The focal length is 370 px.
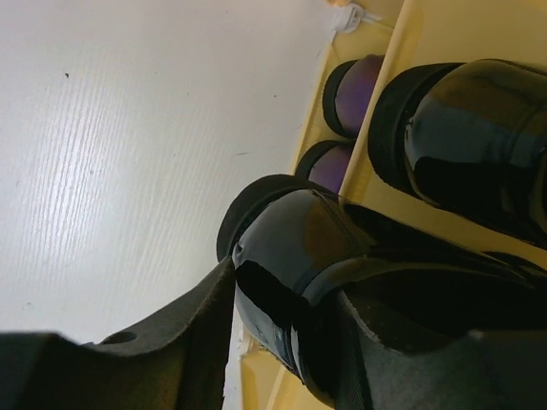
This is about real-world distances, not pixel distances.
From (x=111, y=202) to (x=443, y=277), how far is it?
12.37 inches

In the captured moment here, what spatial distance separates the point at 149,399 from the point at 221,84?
323mm

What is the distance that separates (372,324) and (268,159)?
29.8 centimetres

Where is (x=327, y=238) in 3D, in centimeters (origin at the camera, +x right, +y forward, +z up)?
(2.0, 13.7, -1.3)

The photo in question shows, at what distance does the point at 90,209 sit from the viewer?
0.36 metres

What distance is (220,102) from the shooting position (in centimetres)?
34.9

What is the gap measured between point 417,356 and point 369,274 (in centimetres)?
7.8

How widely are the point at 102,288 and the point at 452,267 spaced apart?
1.130ft

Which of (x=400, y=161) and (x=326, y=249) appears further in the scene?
(x=400, y=161)

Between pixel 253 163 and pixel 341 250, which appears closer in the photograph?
pixel 341 250

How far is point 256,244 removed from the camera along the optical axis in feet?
0.50

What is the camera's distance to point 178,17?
328 mm

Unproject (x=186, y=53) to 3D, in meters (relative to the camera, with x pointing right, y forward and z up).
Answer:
(-0.078, 0.336, 0.135)

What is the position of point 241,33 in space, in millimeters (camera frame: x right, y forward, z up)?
(-28, 337, 154)

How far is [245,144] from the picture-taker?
1.183 ft

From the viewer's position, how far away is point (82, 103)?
0.33 meters

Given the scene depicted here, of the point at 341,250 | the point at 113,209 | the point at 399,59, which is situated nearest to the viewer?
the point at 341,250

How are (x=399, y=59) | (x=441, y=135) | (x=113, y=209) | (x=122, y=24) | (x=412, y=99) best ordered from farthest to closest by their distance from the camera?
(x=113, y=209)
(x=122, y=24)
(x=399, y=59)
(x=412, y=99)
(x=441, y=135)

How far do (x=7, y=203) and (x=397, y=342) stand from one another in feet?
1.28

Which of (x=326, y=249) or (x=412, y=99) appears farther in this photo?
(x=412, y=99)

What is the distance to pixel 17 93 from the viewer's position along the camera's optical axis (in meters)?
0.33

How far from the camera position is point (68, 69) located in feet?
1.07

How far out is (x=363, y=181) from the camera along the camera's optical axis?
0.710 feet
